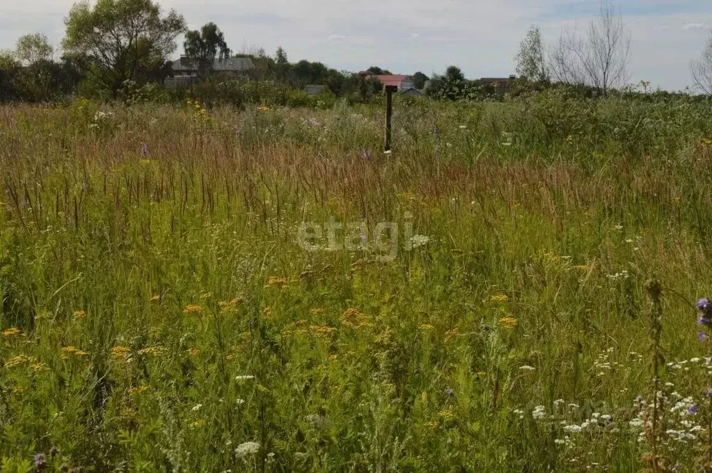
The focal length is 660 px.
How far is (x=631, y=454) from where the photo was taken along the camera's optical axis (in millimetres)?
2104

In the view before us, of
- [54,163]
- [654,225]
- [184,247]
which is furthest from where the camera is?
[54,163]

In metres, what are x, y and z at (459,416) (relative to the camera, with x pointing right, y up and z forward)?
(0.33, -0.57, 2.10)

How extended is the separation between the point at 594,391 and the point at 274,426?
1.23m

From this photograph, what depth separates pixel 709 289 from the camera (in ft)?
11.1

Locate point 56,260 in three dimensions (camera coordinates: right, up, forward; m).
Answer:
(-1.65, -0.13, 3.64)

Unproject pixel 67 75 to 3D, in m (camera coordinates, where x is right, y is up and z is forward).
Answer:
(-19.70, 11.02, 45.38)

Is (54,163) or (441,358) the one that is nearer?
(441,358)

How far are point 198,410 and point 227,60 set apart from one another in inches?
3142

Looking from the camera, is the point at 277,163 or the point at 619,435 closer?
the point at 619,435

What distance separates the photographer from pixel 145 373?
2658mm

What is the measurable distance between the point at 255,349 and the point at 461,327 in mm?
1034

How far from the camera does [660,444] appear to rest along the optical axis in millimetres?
2059

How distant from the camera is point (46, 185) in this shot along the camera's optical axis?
5.18m

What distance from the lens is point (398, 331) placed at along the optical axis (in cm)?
263

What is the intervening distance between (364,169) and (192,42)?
251 feet

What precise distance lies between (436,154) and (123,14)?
133 feet

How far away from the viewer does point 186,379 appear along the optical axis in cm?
237

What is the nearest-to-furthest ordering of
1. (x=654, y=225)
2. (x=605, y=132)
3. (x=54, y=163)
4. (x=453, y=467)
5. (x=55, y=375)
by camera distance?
(x=453, y=467), (x=55, y=375), (x=654, y=225), (x=54, y=163), (x=605, y=132)

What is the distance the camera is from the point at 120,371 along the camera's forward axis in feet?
8.16

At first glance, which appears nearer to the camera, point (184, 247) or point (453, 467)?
point (453, 467)

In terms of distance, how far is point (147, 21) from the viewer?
4312 cm

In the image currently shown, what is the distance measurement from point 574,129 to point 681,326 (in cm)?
548
